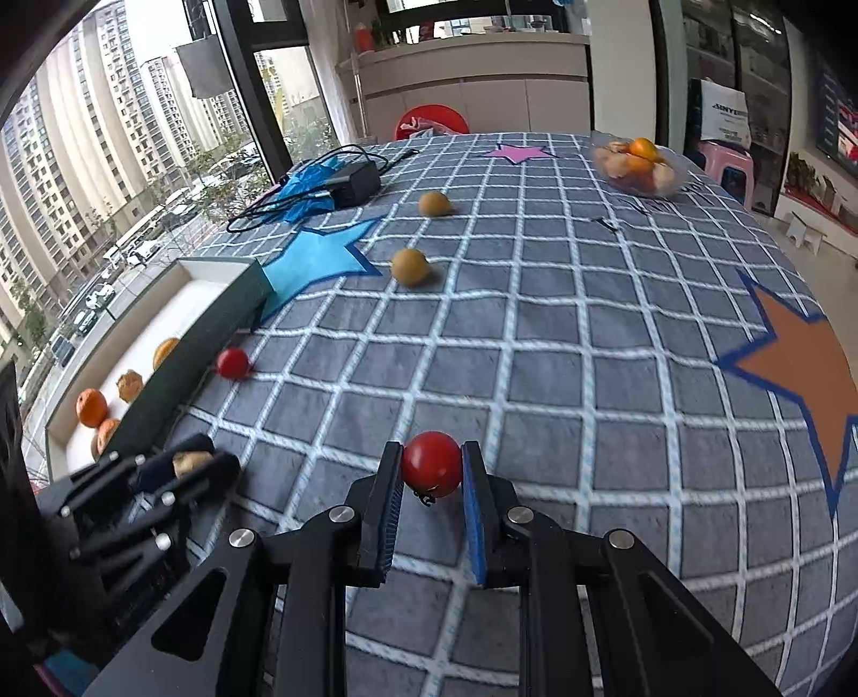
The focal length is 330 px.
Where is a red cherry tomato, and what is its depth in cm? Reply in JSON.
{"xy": [432, 464], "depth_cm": 10.7}
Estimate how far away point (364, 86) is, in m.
1.11
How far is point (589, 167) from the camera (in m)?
0.33
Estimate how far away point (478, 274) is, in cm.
21.7
